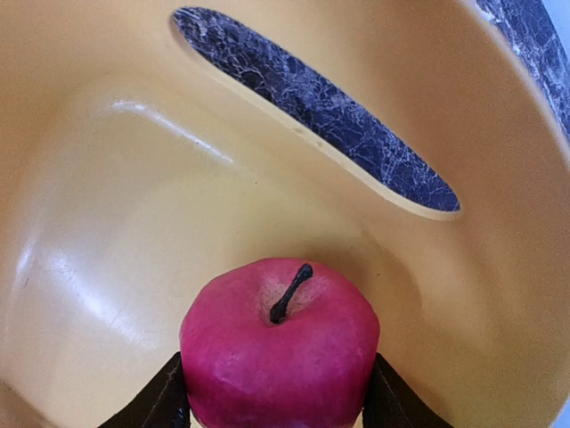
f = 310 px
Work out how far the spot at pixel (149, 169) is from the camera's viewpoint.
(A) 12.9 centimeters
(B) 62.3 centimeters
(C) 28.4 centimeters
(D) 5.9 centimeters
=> A
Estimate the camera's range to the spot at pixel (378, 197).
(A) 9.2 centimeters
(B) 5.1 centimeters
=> A
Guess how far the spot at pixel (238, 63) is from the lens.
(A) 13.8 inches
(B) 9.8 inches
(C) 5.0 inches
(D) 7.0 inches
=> C
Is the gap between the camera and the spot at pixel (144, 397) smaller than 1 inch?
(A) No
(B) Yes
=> A
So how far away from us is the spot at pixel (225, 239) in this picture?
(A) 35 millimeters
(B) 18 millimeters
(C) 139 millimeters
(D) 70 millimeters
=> C
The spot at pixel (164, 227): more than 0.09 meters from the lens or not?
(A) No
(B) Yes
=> B
